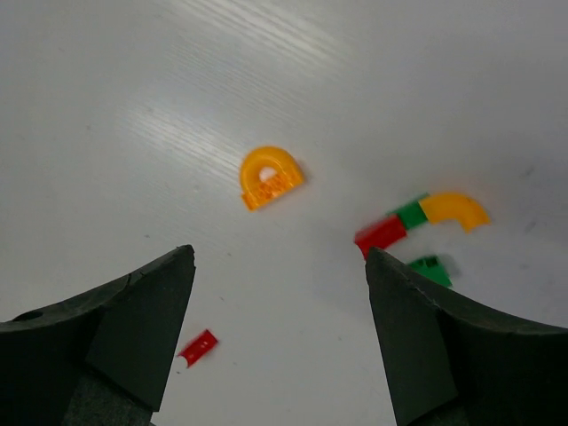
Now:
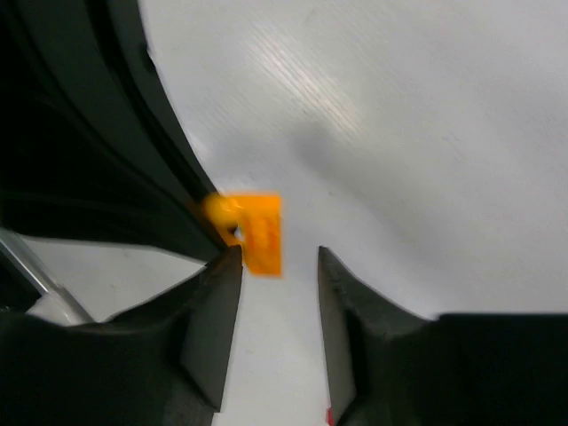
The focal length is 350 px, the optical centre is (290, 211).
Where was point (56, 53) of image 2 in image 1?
moved
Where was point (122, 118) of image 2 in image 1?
moved
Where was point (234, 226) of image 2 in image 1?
moved
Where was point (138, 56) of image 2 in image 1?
moved
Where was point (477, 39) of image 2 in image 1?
out of view
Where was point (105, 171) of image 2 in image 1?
moved
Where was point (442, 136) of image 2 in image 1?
[151, 16]
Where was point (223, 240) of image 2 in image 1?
moved
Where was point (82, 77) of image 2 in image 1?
moved
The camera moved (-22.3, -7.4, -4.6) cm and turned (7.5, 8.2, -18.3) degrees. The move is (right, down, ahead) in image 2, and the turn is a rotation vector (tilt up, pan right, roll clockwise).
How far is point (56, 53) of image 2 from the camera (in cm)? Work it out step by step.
Same point in image 1: it moved, so can't triangulate
Depth by eye ≈ 7.2 cm
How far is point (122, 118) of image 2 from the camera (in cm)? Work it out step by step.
Same point in image 1: it moved, so can't triangulate
Depth by eye ≈ 9.5 cm
